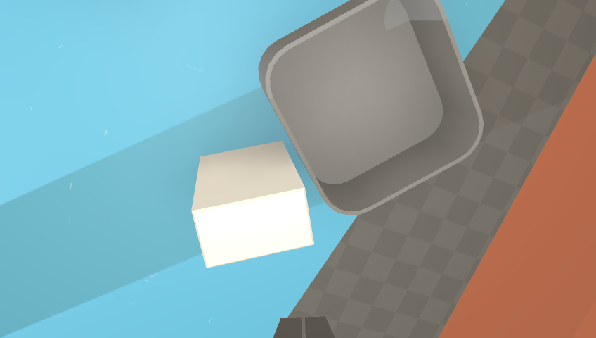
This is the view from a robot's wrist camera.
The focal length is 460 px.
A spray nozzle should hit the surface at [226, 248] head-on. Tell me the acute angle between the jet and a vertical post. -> 0°
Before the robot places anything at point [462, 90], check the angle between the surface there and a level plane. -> 90°
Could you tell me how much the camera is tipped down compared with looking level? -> 70°
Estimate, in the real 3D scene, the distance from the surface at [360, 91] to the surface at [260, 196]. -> 10.2 cm
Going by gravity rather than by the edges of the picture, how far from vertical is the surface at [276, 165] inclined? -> 0°
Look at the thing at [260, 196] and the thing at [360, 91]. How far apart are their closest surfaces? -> 0.4 cm
